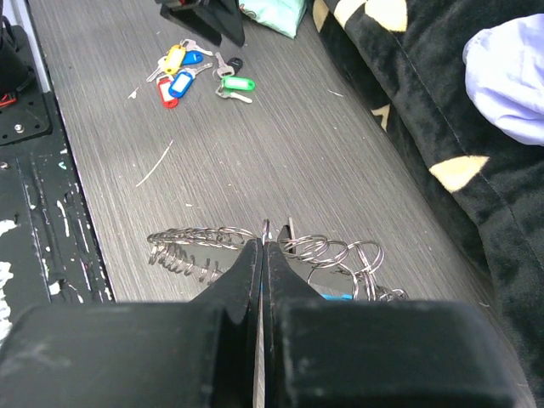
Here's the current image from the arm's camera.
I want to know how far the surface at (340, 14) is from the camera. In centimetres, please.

Approx. 41.0 centimetres

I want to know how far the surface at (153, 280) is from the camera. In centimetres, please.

Approx. 38.7 centimetres

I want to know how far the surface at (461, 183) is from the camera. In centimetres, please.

Approx. 33.5 centimetres

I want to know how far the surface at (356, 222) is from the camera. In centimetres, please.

Approx. 42.7 centimetres

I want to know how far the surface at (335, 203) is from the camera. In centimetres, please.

Approx. 43.5 centimetres

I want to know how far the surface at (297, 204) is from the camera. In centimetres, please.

Approx. 43.1 centimetres

